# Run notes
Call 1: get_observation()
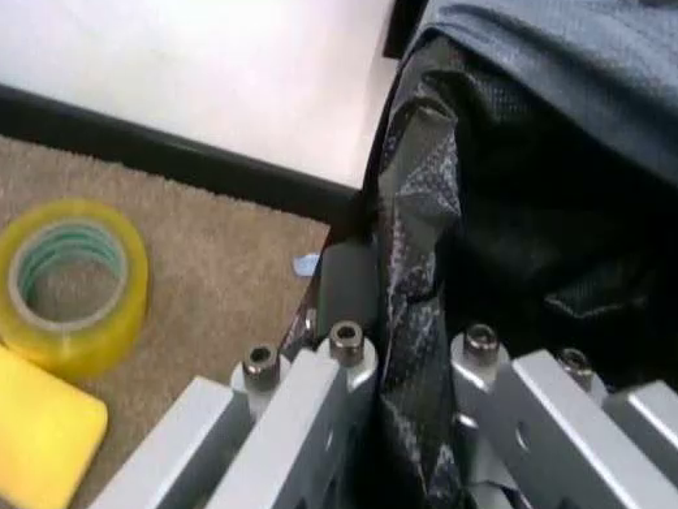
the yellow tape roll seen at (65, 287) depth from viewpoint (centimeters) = 40
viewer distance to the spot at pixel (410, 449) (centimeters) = 9
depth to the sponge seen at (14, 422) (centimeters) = 33
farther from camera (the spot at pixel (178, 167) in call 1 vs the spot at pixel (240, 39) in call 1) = spot at pixel (178, 167) in call 1
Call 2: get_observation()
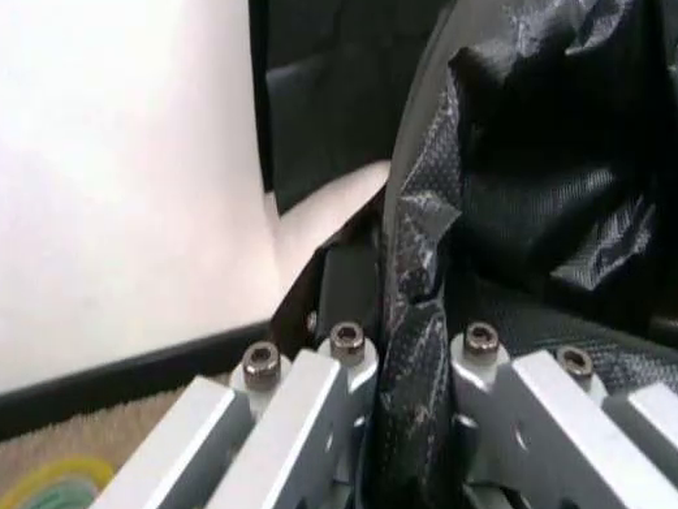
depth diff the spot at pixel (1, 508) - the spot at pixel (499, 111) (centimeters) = 30
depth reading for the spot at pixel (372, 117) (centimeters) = 43
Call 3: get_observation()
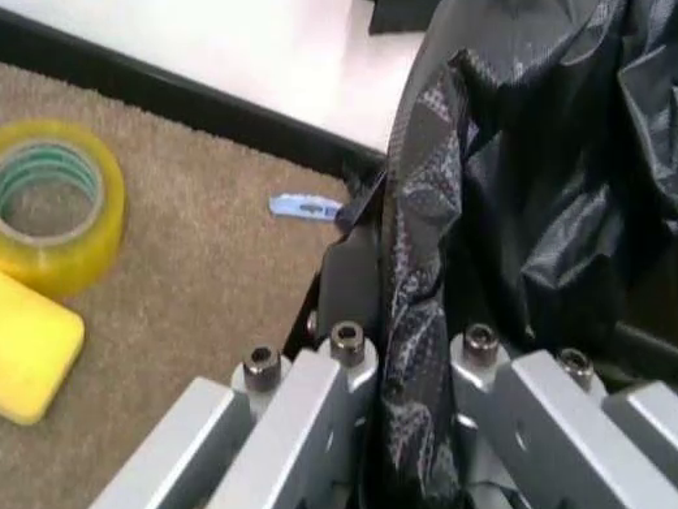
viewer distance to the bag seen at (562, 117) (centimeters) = 13
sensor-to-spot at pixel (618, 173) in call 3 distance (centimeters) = 14
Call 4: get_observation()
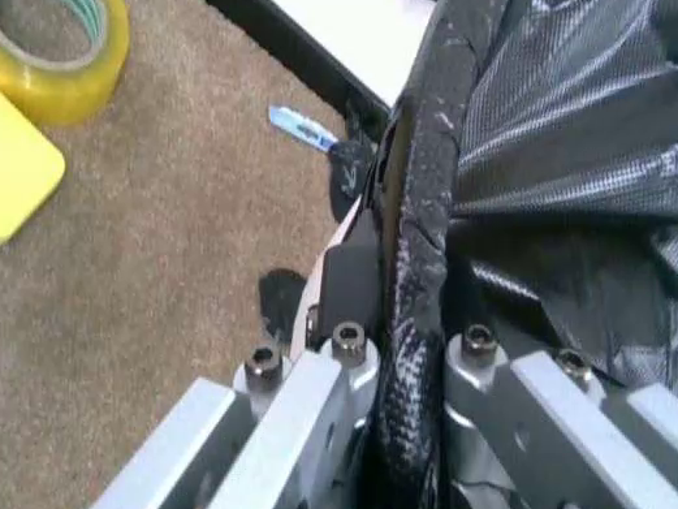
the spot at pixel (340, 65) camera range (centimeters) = 50
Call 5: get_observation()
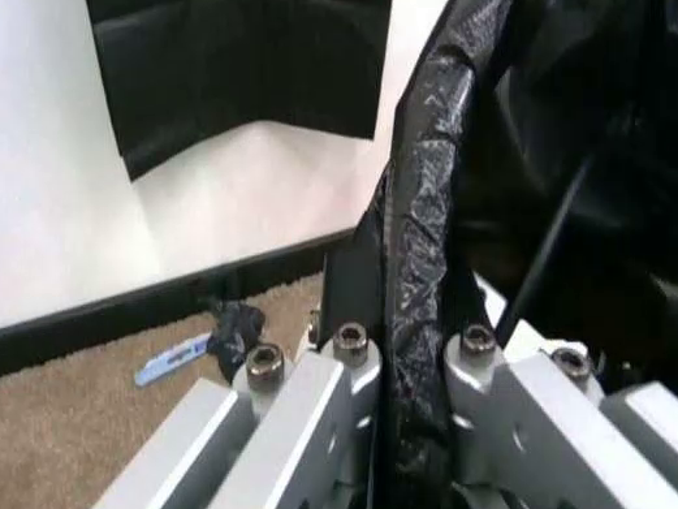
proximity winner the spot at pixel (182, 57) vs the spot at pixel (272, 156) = spot at pixel (182, 57)
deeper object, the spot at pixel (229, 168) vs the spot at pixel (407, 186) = spot at pixel (229, 168)
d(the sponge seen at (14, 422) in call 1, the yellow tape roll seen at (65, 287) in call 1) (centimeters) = 11
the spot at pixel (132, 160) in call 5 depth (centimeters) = 41
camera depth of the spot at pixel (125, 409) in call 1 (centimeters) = 38
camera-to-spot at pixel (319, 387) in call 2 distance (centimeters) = 8
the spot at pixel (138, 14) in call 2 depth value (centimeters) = 36
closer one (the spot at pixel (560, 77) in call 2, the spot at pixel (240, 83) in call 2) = spot at pixel (560, 77) in call 2
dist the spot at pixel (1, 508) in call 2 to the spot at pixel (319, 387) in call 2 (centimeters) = 49
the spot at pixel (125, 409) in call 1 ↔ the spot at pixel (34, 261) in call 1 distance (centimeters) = 13
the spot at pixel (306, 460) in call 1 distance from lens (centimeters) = 7
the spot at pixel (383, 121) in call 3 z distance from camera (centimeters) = 49
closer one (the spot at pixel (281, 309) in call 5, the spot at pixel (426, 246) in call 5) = spot at pixel (426, 246) in call 5
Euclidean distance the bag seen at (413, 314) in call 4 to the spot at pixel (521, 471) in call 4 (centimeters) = 3
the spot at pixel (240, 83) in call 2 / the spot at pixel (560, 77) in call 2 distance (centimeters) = 34
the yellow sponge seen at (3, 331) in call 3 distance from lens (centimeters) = 34
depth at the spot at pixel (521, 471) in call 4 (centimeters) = 8
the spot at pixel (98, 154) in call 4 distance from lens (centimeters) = 39
